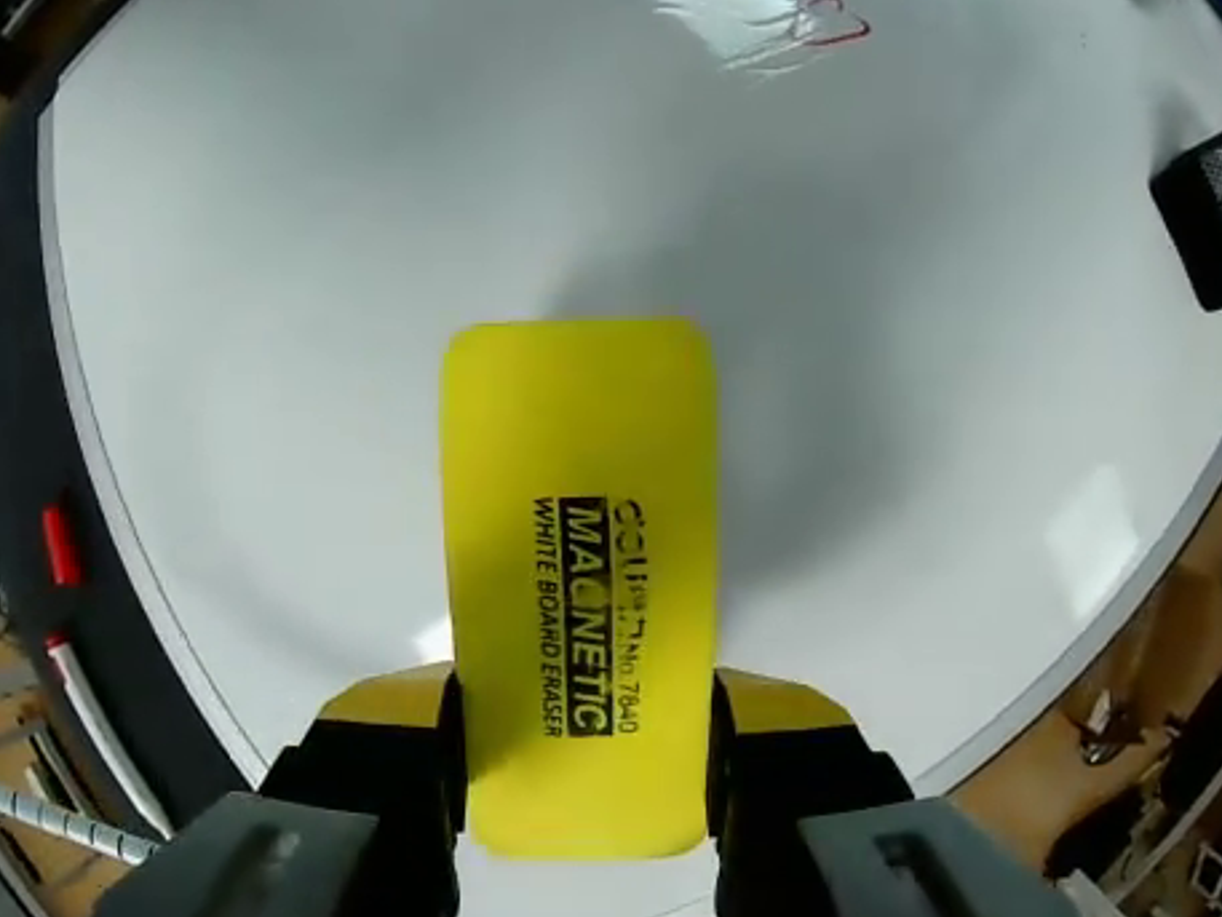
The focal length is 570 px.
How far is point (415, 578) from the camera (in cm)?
16.6
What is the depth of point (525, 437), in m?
0.090
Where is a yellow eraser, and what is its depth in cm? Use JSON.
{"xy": [576, 423], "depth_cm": 9.0}
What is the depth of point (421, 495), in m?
0.167
